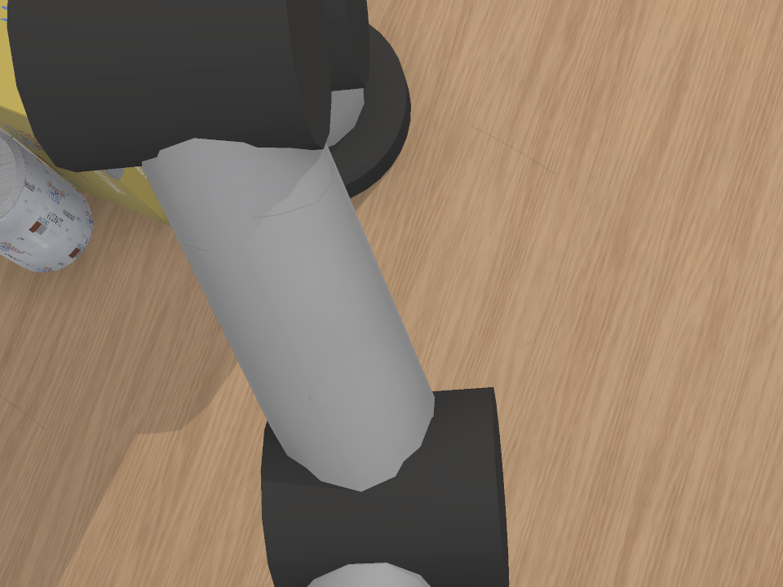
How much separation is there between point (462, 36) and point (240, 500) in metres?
0.35

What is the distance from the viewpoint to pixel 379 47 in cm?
82.7

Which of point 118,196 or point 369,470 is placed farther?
point 118,196

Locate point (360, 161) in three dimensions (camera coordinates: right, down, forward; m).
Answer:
(-0.020, -0.087, 0.810)

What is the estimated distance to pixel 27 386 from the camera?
0.84 metres

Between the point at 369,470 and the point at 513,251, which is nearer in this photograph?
the point at 369,470

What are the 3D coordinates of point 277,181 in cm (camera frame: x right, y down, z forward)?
(-4.8, -4.7, 51.4)

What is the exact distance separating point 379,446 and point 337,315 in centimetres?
6.8

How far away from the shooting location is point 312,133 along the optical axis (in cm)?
50.3

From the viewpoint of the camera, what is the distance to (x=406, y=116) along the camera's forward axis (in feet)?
2.72

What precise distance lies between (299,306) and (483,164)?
1.092 feet

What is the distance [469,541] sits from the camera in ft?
1.86

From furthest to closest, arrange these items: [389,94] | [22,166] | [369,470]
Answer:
1. [389,94]
2. [22,166]
3. [369,470]

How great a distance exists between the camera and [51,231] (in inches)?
31.55

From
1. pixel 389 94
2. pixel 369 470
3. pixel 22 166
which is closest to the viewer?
pixel 369 470

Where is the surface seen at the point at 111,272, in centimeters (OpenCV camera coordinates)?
(-19.5, -1.4, 85.3)

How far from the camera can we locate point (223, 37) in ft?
1.54

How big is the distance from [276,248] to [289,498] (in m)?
0.13

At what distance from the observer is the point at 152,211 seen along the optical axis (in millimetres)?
824

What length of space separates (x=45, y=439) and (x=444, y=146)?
0.34 m

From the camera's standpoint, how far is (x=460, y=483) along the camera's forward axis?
567mm

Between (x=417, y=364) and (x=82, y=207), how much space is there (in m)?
0.35

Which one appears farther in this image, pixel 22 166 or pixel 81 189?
pixel 81 189
